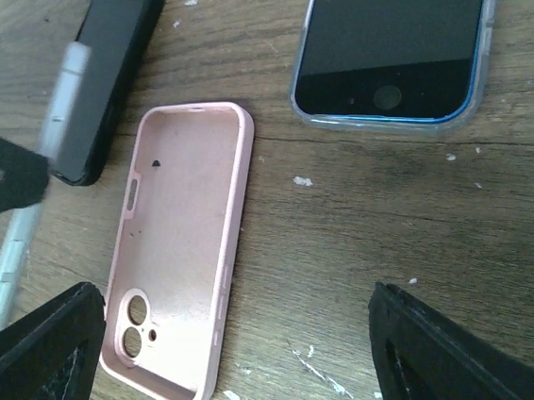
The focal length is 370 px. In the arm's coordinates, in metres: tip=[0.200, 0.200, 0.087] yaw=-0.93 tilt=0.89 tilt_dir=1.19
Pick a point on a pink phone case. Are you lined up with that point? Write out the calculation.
Pink phone case: at (172, 267)
Going straight down, the gripper lands at: (332, 297)
Offset right in the picture ≈ -0.088 m
Offset up in the picture ≈ 0.014 m
Picture right, in the arm's axes = (cos(yaw), sin(yaw)) = (cos(-0.93), sin(-0.93)) = (0.598, -0.802)
Picture up, in the arm's axes = (-sin(yaw), cos(yaw)) = (0.802, 0.598)
Move = offset right * picture right + offset up * picture up = -0.088 * (0.598, -0.802) + 0.014 * (0.802, 0.598) = (-0.041, 0.079) m
New position = tip + move = (0.200, 0.200) + (-0.041, 0.079) = (0.159, 0.279) m
Length of the move = sqrt((-0.041)^2 + 0.079^2) = 0.089 m
Lined up (within 0.02 m)? 0.089 >= 0.02, so no
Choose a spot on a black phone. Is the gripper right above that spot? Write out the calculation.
Black phone: at (124, 10)
Going straight down, the gripper lands at: (332, 297)
Offset right in the picture ≈ -0.128 m
Offset up in the picture ≈ 0.190 m
Picture right, in the arm's axes = (cos(yaw), sin(yaw)) = (cos(-0.93), sin(-0.93)) = (0.598, -0.802)
Picture up, in the arm's axes = (-sin(yaw), cos(yaw)) = (0.802, 0.598)
Move = offset right * picture right + offset up * picture up = -0.128 * (0.598, -0.802) + 0.190 * (0.802, 0.598) = (0.076, 0.216) m
New position = tip + move = (0.200, 0.200) + (0.076, 0.216) = (0.276, 0.416) m
Length of the move = sqrt(0.076^2 + 0.216^2) = 0.229 m
Lined up (within 0.02 m)? 0.229 >= 0.02, so no
